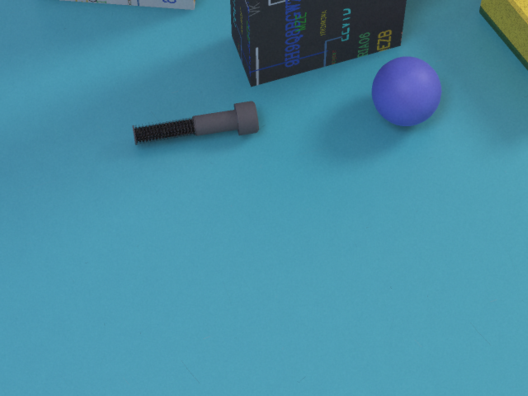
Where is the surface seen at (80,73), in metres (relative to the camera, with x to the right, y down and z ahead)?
(-0.109, -0.073, 0.921)

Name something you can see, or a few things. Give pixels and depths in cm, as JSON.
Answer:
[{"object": "ball", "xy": [406, 91], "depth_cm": 87.1}]

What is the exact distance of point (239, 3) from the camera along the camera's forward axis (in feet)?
2.857

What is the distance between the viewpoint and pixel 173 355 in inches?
32.90

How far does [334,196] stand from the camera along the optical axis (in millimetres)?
881

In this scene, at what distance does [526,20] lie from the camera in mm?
890

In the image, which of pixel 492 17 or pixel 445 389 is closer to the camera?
pixel 445 389

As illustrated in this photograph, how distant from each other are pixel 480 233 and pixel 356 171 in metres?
0.079

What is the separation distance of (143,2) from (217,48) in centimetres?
5.4

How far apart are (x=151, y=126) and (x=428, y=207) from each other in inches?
6.45

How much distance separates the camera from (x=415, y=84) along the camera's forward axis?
34.29 inches

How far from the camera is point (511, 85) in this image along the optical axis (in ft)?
3.003

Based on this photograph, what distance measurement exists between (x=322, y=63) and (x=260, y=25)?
0.068m

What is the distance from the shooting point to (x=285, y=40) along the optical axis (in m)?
0.884

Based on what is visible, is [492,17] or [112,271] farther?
[492,17]

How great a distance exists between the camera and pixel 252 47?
87.9 centimetres

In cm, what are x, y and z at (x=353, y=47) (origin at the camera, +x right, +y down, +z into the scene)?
(5.2, -8.8, 91.3)

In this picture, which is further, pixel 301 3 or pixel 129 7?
pixel 129 7
